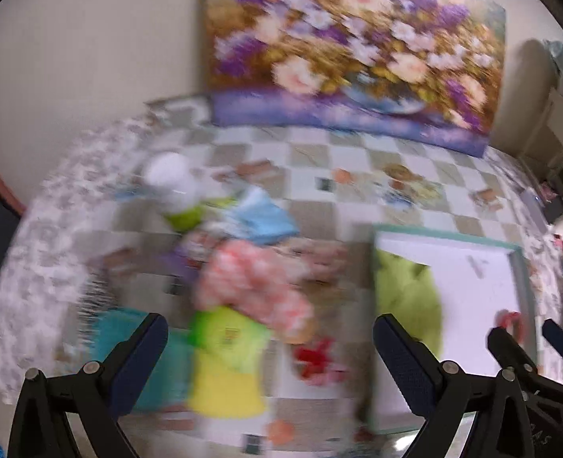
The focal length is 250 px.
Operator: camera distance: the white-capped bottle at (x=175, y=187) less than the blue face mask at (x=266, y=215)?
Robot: Yes.
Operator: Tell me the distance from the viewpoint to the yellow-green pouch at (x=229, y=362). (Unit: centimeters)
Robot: 17.9 cm.
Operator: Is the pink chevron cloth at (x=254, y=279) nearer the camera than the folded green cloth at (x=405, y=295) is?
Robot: Yes.
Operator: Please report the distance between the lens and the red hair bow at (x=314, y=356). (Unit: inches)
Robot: Estimated at 8.9 in.
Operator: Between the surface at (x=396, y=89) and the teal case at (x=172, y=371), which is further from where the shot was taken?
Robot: The surface at (x=396, y=89) is the more distant one.
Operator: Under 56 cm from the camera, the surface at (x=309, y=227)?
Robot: Yes.
